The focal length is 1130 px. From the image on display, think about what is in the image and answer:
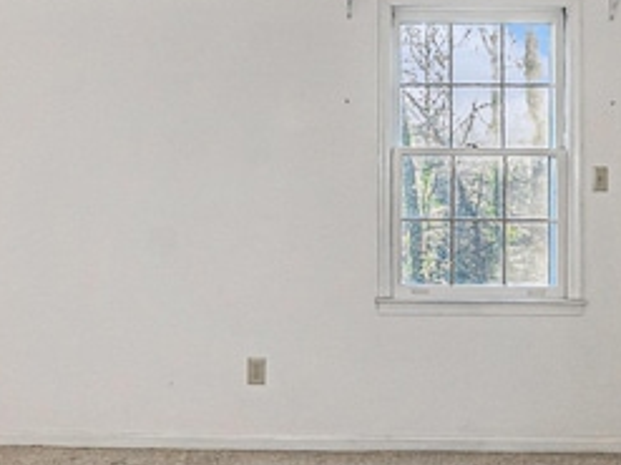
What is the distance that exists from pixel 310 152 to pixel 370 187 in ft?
1.05

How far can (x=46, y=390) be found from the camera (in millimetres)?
5186

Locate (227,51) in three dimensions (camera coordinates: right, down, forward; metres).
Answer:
(-0.38, -0.82, 5.19)

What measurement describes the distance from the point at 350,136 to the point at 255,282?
2.61ft

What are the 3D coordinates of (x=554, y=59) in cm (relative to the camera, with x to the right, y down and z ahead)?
(113, -80, 529)

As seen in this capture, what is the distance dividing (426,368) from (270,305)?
0.77 m

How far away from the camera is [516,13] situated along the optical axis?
5270 mm

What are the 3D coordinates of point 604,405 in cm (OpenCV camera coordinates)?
(135, 80, 515)

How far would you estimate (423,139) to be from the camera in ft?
17.3

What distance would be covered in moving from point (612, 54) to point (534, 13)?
402mm

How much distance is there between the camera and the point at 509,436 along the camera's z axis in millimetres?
5159

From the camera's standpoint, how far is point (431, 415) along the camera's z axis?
5.17m

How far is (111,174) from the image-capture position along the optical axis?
5191 millimetres

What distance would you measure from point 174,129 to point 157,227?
1.49 feet

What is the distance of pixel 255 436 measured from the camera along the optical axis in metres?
5.17

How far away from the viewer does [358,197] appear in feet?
17.0

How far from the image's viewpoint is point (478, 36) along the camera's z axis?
530 cm

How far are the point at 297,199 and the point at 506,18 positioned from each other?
128 cm
